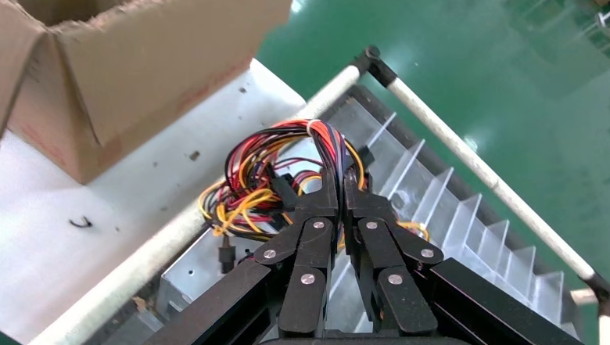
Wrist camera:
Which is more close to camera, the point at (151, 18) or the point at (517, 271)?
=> The point at (151, 18).
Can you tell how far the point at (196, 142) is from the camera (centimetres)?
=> 59.6 cm.
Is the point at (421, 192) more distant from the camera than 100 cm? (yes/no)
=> No.
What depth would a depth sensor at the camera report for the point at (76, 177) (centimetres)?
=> 47.2 cm.
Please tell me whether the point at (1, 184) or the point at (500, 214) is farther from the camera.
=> The point at (500, 214).
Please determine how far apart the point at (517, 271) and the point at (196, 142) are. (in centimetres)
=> 64.4 cm.
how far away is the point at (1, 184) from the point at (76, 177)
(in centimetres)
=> 8.3 cm.
